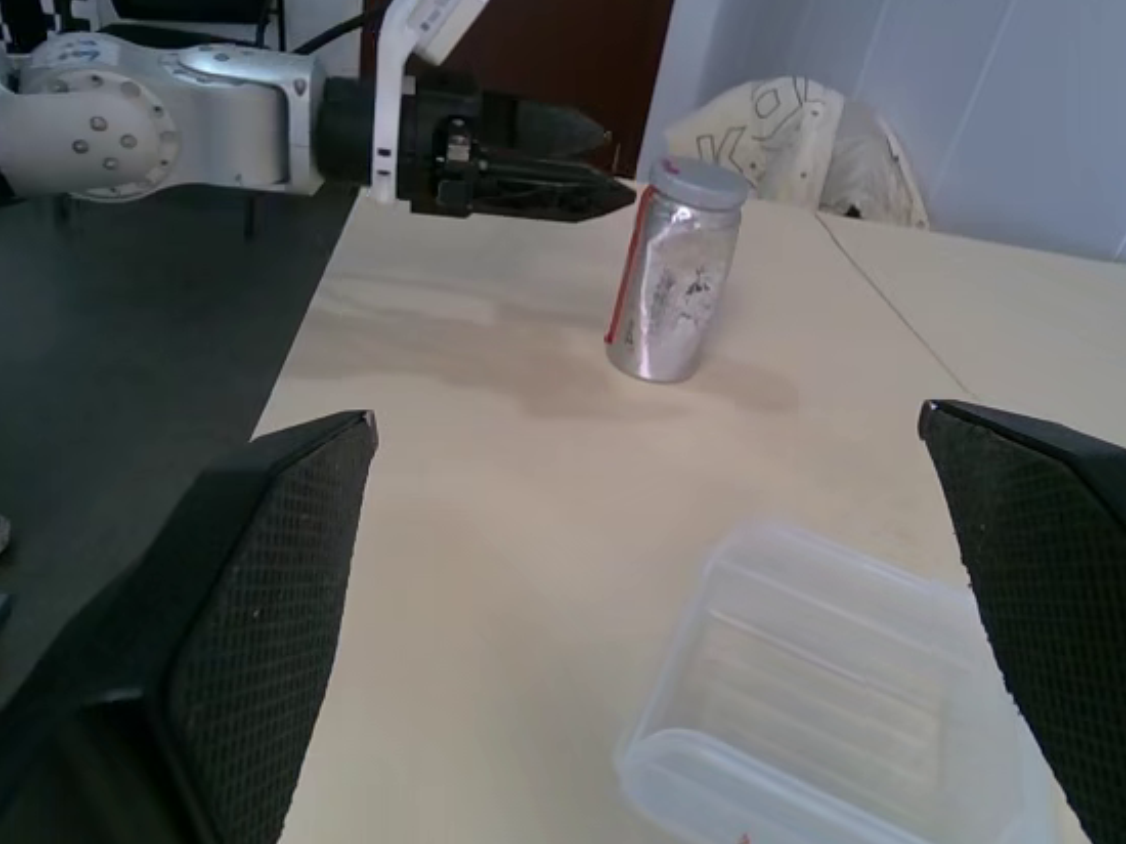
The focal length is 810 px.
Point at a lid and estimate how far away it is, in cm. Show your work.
Position in the image: (697, 185)
Edge pixels: (651, 170), (746, 199)
Apparent span = sqrt((746 - 651)**2 + (199 - 170)**2) = 99 px
Physical span ~ 5.0 cm
Depth = focal length * physical span / apparent span = 810 * 5.0 / 99 = 40.9 cm
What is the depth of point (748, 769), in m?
0.203
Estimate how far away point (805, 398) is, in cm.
45.8
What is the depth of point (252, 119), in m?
0.335
